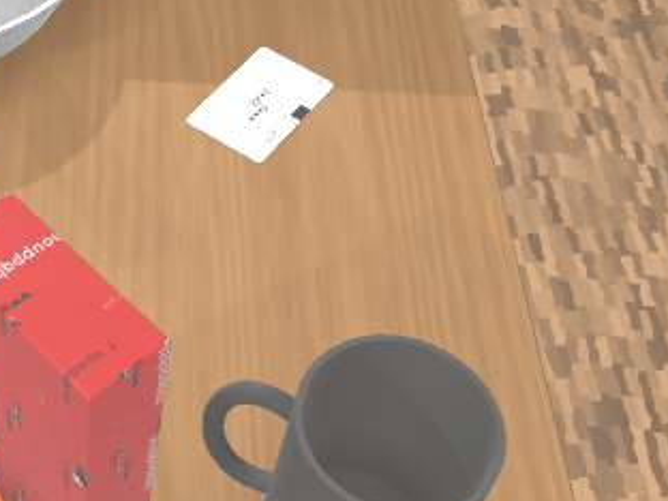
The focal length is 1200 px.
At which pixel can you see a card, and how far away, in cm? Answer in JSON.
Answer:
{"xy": [260, 103], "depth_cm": 73.1}

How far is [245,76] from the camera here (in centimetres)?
74.4

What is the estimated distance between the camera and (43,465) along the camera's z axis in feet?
1.546

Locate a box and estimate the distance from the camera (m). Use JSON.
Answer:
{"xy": [50, 382], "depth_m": 0.417}

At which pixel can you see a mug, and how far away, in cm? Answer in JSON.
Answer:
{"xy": [380, 450], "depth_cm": 56.3}

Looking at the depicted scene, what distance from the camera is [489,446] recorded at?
488 mm

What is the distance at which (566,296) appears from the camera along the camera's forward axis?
5.250 ft

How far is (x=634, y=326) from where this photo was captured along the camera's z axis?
1589mm
